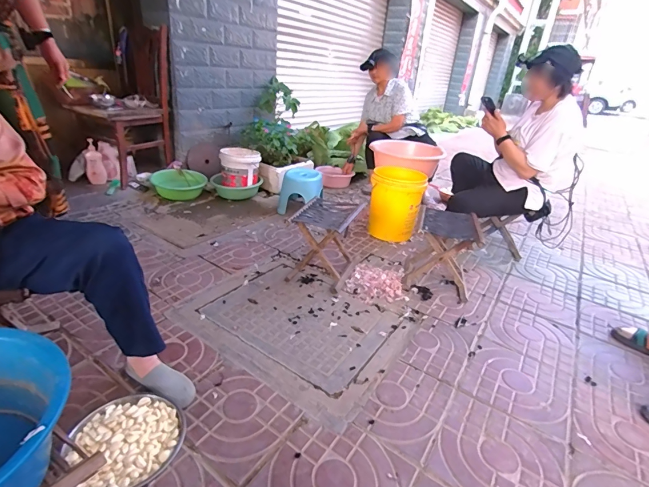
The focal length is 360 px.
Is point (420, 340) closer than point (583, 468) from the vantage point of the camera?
No

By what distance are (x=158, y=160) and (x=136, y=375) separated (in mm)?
1921

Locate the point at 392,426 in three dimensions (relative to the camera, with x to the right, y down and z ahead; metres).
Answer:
(0.187, 0.502, 0.983)

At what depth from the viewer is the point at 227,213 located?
2.122m

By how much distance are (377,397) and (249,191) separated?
1628mm

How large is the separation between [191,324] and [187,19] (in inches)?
74.28

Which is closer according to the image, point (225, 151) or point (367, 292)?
point (367, 292)

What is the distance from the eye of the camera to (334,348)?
49.12 inches

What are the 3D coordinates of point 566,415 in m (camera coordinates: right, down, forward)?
(0.724, 0.515, 1.073)

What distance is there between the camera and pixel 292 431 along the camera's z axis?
93.9 cm

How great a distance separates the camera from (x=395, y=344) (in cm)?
127.7

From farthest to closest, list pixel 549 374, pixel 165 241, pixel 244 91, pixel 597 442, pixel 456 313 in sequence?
pixel 244 91 > pixel 165 241 > pixel 456 313 > pixel 549 374 > pixel 597 442

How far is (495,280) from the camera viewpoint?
1.765 m

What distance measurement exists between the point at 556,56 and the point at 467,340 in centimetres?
132.1

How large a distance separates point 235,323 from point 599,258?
6.916ft

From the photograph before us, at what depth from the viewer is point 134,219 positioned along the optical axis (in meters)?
1.958

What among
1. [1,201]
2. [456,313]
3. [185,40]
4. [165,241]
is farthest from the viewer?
[185,40]

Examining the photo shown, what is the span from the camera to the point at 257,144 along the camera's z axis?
273.2 centimetres

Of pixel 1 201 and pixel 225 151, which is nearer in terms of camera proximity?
pixel 1 201

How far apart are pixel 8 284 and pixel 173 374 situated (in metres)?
0.441

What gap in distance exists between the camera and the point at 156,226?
1.908m

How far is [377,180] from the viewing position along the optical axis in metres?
1.947

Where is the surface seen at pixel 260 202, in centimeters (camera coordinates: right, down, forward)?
(-41.5, -26.3, 231.4)
